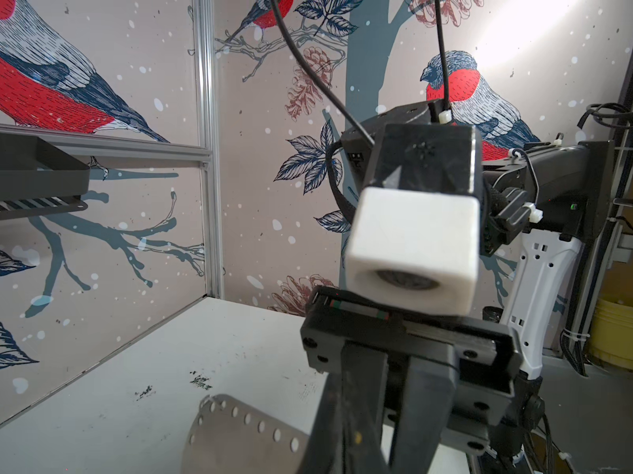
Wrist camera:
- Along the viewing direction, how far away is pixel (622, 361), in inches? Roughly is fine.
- 22 in.
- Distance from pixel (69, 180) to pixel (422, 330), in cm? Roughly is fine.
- 49 cm.
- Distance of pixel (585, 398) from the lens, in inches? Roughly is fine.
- 20 in.
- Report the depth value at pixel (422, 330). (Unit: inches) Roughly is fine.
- 5 in.
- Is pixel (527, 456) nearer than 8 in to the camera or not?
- No.
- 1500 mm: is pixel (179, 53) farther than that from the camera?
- No.
